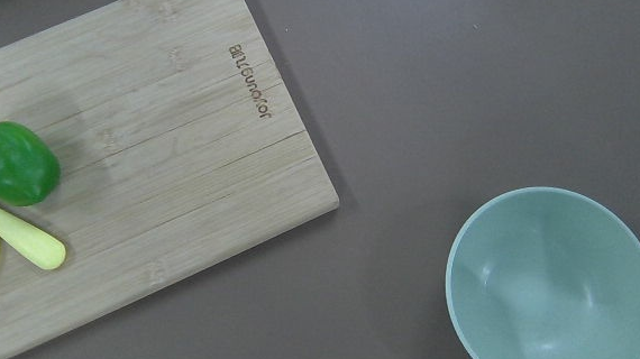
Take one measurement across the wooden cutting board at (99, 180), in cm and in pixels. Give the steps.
True size ~ 19.2 cm
Opposite edges: (34, 36), (151, 292)
Size in pixels = sqrt((151 - 34)**2 + (292 - 36)**2) = 281 px
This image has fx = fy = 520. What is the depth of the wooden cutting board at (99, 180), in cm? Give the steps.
Distance from the camera = focal length * true size / size in pixels = 520 * 19.2 / 281 = 35.5 cm
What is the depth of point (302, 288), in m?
0.34
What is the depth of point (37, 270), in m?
0.33
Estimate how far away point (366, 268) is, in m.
0.35
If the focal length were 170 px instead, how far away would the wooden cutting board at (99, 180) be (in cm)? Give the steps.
Distance from the camera = focal length * true size / size in pixels = 170 * 19.2 / 281 = 11.6 cm
